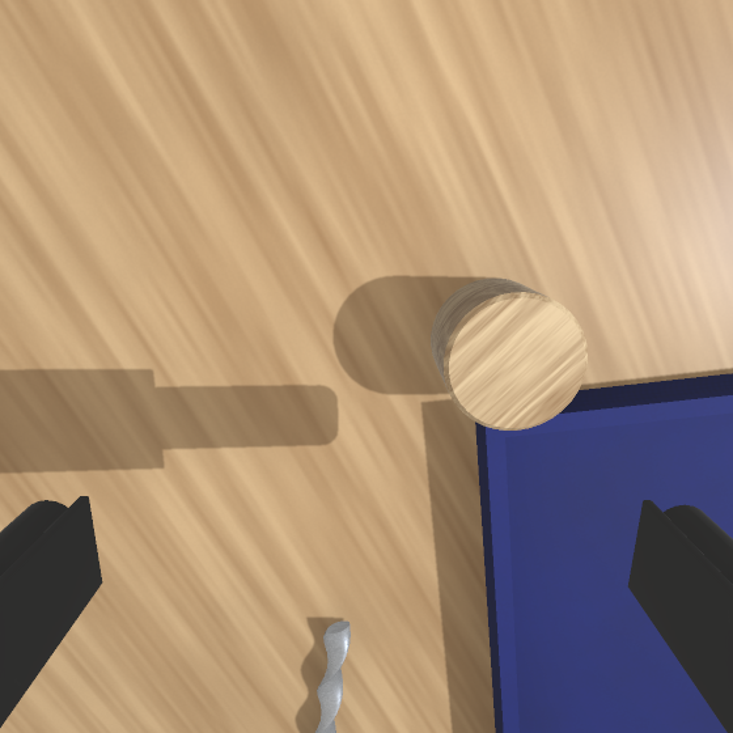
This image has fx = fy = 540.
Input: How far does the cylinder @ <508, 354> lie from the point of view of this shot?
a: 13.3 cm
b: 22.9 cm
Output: a
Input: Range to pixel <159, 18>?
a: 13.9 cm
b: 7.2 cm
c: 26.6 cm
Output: a
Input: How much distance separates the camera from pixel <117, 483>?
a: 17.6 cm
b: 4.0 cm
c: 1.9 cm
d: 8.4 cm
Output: a
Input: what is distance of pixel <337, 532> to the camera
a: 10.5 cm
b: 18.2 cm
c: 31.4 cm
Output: b
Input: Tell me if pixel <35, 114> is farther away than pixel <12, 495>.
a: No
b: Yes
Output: a
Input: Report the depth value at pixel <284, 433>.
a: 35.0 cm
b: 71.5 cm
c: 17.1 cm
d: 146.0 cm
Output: c
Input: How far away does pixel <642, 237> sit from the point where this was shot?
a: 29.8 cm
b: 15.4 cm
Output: b
